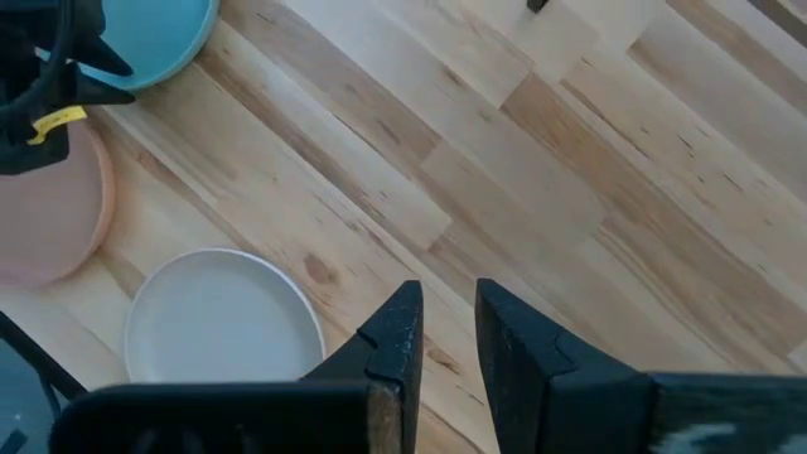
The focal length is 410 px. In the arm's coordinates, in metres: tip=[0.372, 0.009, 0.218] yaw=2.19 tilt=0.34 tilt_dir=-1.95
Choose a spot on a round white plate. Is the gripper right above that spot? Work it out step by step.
Round white plate: at (222, 325)
Going straight down, the gripper lands at: (477, 231)
Gap right in the image ≈ -0.226 m
Gap up in the image ≈ -0.090 m
Image right, in the arm's axes = (cos(yaw), sin(yaw)) = (cos(2.19), sin(2.19)) = (-0.580, 0.814)
Image up, in the arm's axes = (-sin(yaw), cos(yaw)) = (-0.814, -0.580)
Move = gap right × image right + gap up × image up = -0.226 × (-0.580, 0.814) + (-0.090) × (-0.814, -0.580) = (0.204, -0.132) m
Goal = tip + move = (0.372, 0.009) + (0.204, -0.132) = (0.576, -0.123) m
Distance to move = √(0.204² + (-0.132)²) = 0.243 m
Lined up (within 0.02 m)? 0.243 ≥ 0.02, so no
